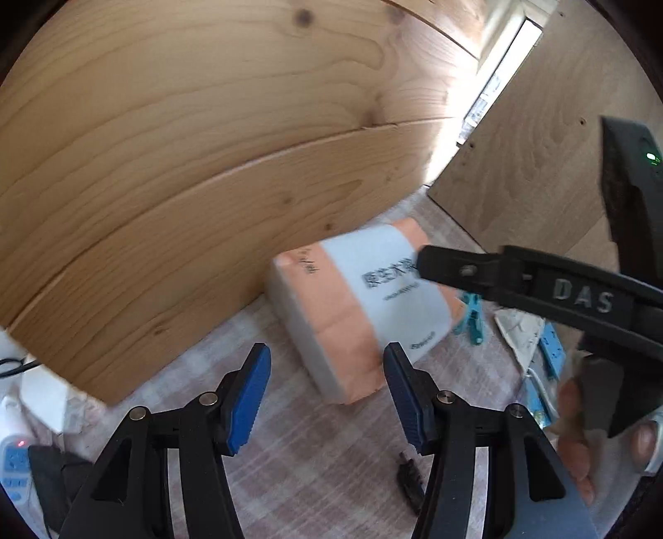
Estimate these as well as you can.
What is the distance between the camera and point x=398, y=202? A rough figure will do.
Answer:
27 cm
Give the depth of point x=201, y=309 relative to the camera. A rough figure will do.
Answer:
13 cm
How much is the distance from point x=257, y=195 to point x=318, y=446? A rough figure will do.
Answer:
15 cm
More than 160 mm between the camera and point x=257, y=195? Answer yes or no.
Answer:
No
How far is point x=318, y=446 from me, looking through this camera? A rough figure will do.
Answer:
14 cm
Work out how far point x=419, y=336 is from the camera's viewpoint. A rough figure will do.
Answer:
14 cm
